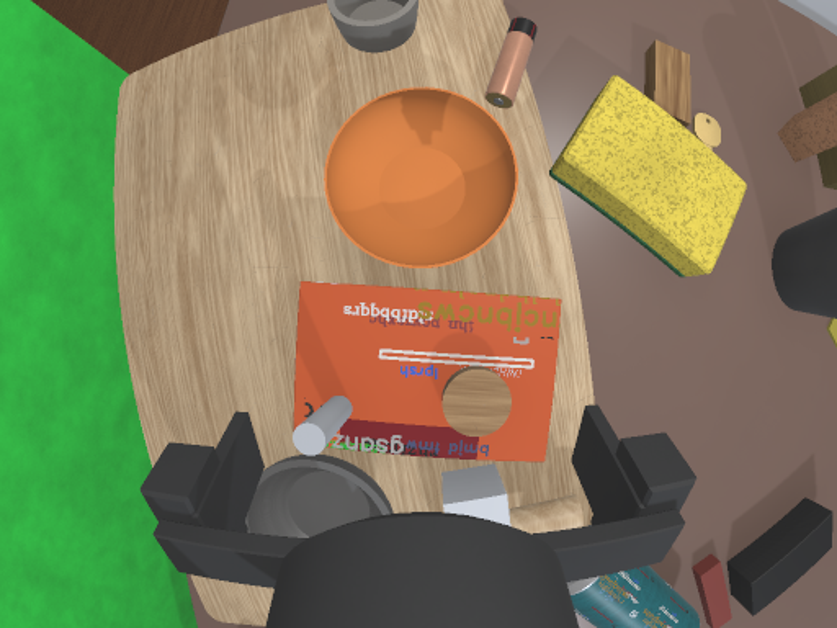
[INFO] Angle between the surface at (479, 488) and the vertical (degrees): 0 degrees
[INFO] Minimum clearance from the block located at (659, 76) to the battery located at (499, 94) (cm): 8.3cm
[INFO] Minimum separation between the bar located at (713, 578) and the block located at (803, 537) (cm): 0.9cm
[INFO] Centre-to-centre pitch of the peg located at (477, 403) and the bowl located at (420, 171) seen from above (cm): 11.6cm
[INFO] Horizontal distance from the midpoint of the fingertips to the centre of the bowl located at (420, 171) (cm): 11.2cm
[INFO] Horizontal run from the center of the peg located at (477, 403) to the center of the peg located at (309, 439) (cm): 6.6cm
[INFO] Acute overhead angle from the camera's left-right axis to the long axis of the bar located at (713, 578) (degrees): 61 degrees
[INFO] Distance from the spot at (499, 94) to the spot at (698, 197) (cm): 13.1cm
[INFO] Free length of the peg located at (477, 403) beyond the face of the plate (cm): 1.2cm
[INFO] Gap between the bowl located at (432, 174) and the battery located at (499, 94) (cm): 2.3cm
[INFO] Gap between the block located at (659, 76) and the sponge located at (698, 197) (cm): 0.9cm
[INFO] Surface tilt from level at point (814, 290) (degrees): 83 degrees
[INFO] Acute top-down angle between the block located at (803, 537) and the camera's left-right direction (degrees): 25 degrees
